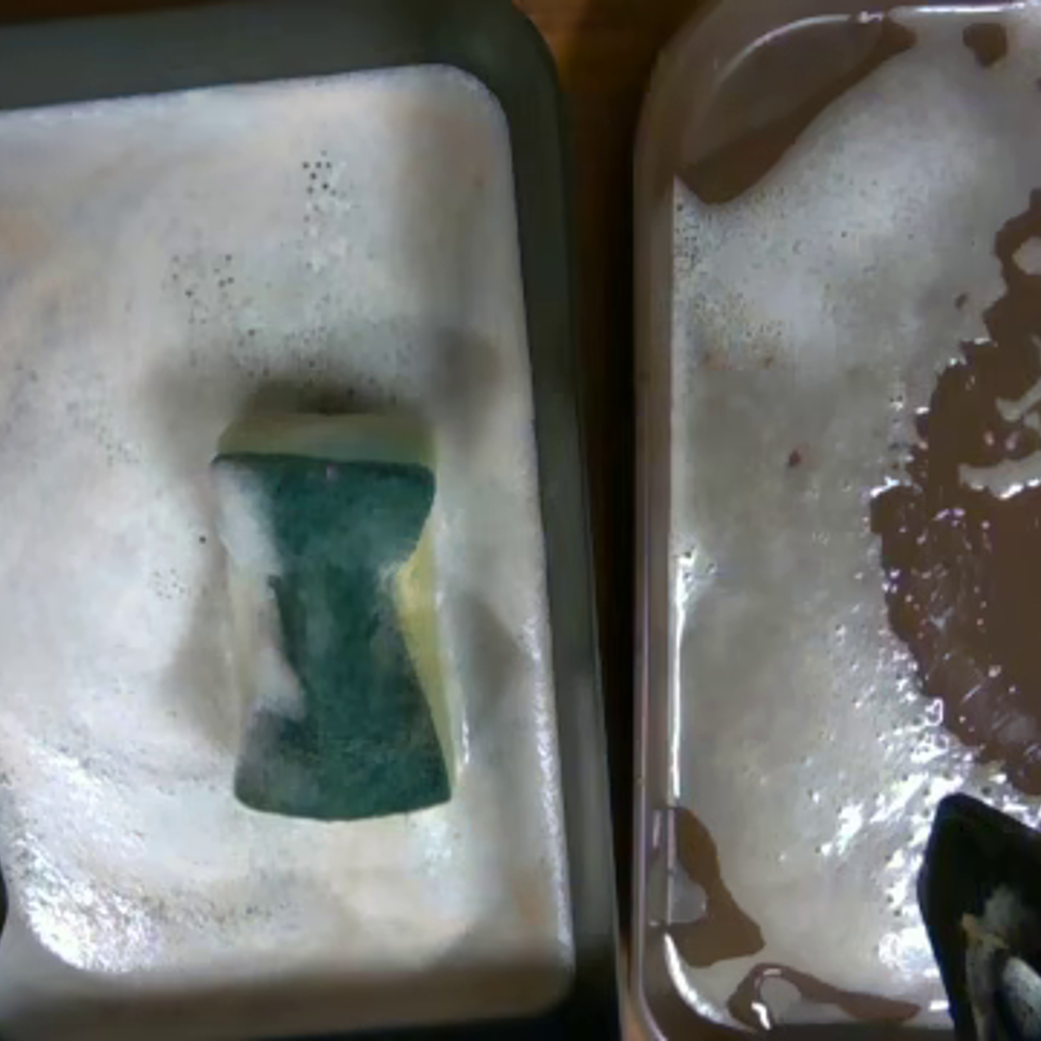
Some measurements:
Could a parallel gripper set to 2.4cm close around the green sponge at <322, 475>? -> No
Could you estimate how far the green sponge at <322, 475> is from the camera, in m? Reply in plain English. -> The range from the camera to the green sponge at <322, 475> is 0.204m.
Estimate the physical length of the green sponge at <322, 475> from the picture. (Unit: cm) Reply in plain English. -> The object referred to as the green sponge at <322, 475> is roughly 9.6cm long.
